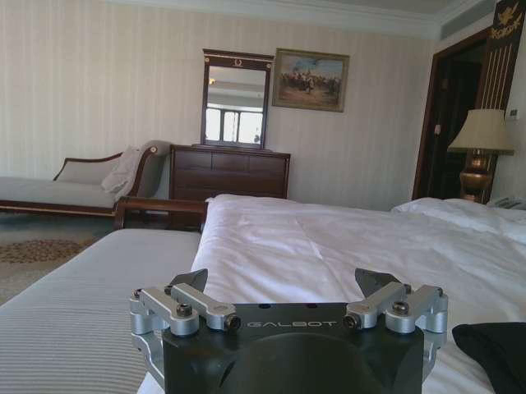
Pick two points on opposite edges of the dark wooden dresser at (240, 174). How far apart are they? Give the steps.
Real span ≈ 112.3 cm
Endpoints: (171, 172), (287, 176)
Span in pixels = √((287 - 171)² + (176 - 172)²) = 116 px
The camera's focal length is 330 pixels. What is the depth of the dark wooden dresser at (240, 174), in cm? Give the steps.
Depth = focal length · real span / span in pixels = 330 · 112.3 / 116 = 319.5 cm
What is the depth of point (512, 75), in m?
2.486
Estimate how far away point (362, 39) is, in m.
3.504
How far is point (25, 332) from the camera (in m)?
0.687
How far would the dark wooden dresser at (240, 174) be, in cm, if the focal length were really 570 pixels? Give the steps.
Depth = focal length · real span / span in pixels = 570 · 112.3 / 116 = 551.8 cm
